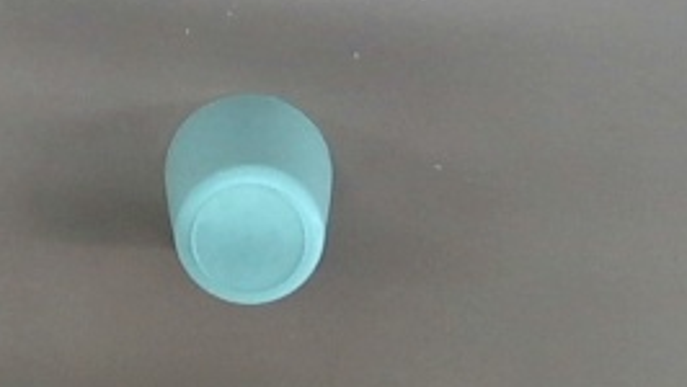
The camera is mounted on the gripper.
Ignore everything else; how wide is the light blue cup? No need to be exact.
approx. 0.06 meters
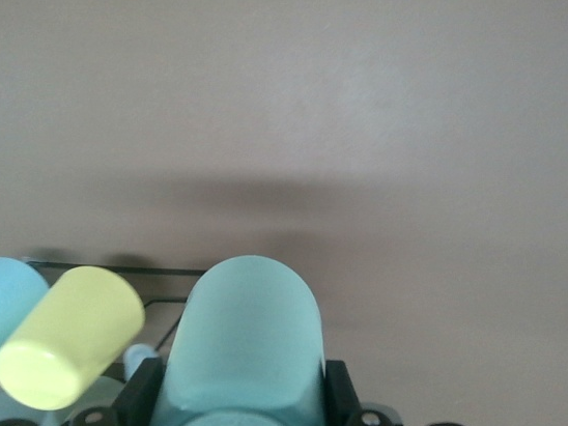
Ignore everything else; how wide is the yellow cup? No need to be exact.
approx. 0.06 meters
